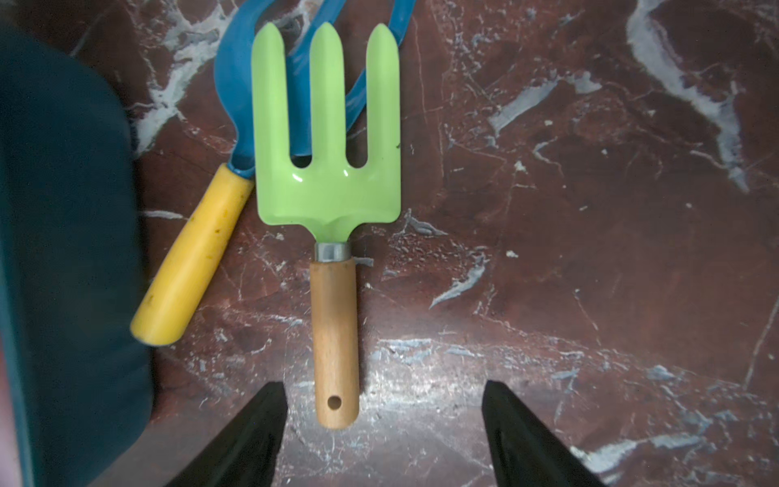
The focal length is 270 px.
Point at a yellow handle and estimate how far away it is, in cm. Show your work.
Position in the image: (168, 305)
Edge pixels: (148, 344), (237, 176)
Apparent size = sqrt((237 - 148)^2 + (344 - 176)^2) = 190 px
Real size ≈ 9.8 cm
Distance from the camera = focal length * real size / apparent size = 270 * 9.8 / 190 = 13.9 cm
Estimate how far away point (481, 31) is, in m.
0.13
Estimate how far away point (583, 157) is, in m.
0.13
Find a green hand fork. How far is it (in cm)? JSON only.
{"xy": [328, 197], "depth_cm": 13.7}
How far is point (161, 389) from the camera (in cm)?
17.8
